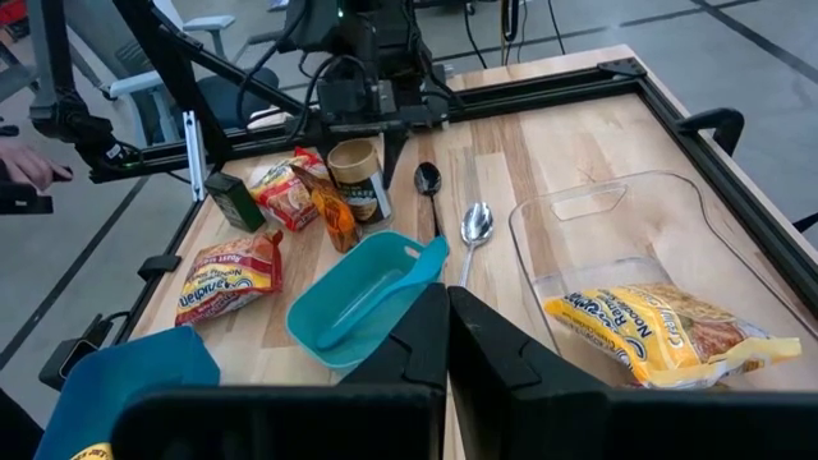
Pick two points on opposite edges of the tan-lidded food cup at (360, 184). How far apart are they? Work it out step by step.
Physical span: about 5.2 cm
Edge pixels: (340, 190), (381, 179)
Span in pixels = sqrt((381 - 340)^2 + (190 - 179)^2) = 42 px
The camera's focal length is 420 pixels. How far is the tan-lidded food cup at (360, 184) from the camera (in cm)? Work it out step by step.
Distance = focal length * physical span / span in pixels = 420 * 5.2 / 42 = 52.0 cm
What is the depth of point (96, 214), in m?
2.305
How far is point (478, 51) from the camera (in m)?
2.624
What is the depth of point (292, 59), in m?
3.068
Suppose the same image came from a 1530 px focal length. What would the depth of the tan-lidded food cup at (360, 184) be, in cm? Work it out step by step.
Distance = focal length * physical span / span in pixels = 1530 * 5.2 / 42 = 189.4 cm
